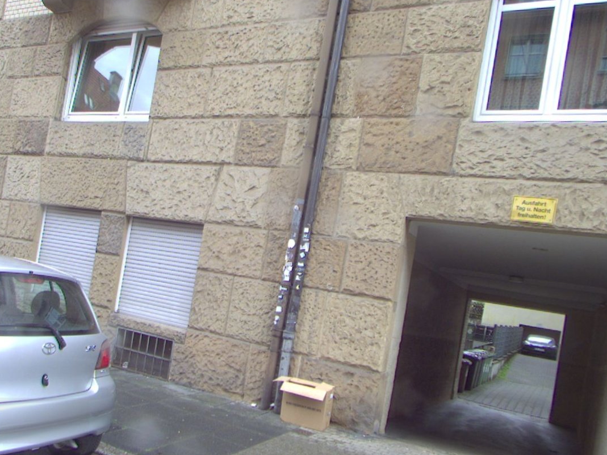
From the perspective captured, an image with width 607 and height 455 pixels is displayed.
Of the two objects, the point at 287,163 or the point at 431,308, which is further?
the point at 431,308

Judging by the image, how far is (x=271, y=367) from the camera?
655 cm

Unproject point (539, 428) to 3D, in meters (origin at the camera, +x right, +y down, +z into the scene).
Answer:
(5.08, 4.22, 12.57)

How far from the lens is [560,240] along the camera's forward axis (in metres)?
6.51

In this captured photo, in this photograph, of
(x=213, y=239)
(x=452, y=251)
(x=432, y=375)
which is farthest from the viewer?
(x=432, y=375)

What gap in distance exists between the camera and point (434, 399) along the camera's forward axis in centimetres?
1244

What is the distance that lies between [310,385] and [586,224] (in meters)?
3.18

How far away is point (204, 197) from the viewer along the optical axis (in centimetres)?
752

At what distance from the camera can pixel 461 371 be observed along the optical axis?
50.1ft

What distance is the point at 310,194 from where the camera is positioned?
690 cm

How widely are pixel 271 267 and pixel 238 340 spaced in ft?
3.23

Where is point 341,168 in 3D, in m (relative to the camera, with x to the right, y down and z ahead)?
(0.43, -0.66, 6.84)

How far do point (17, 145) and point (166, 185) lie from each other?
3.39 metres

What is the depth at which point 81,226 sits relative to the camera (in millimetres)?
8548

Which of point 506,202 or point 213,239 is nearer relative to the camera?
point 506,202

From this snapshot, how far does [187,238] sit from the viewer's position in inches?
303

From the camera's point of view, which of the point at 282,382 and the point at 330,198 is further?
the point at 330,198

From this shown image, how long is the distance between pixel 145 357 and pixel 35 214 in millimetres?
3149

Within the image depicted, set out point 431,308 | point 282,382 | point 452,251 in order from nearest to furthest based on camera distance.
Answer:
point 282,382, point 452,251, point 431,308

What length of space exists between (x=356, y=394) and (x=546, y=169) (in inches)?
116

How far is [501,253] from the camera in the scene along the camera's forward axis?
26.8 ft

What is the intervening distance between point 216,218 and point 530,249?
4038 millimetres

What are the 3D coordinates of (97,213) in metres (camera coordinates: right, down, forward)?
(-3.20, -0.22, 8.46)
